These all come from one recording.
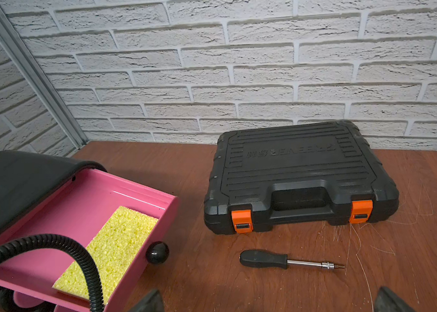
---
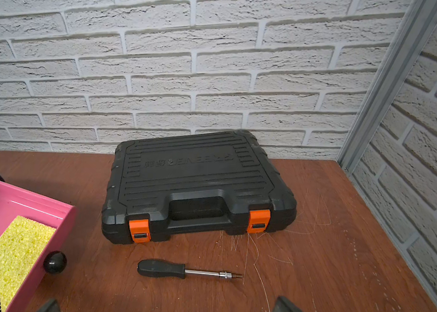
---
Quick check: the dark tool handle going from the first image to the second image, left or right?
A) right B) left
B
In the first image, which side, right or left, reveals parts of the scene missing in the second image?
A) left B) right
A
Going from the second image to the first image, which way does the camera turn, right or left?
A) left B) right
A
